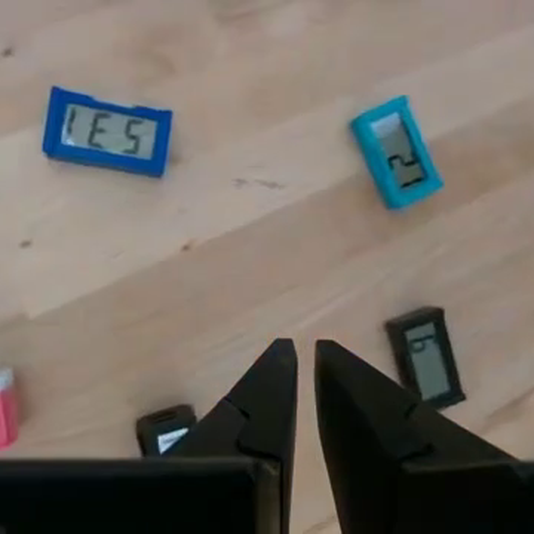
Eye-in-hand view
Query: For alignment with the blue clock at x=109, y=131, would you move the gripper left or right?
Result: left
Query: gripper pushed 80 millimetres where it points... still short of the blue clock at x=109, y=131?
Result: yes
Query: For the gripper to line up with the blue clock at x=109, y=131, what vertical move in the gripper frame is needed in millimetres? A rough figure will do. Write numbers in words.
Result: up: thirty-nine millimetres
